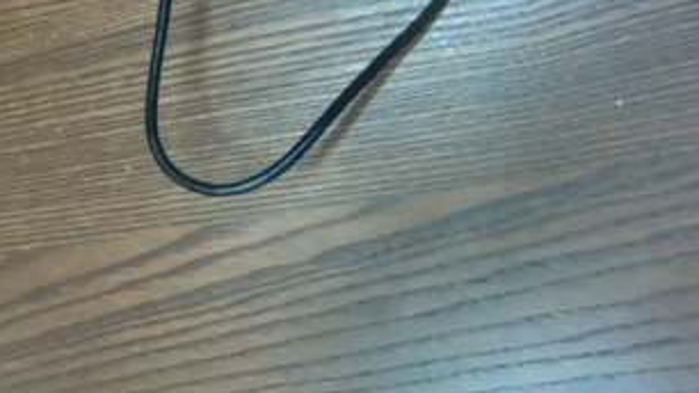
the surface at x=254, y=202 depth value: 31cm
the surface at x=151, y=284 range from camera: 33cm
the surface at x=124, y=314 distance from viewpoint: 33cm
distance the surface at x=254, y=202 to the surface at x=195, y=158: 3cm
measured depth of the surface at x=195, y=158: 31cm
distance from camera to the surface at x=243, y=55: 30cm
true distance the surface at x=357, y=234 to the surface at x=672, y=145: 12cm
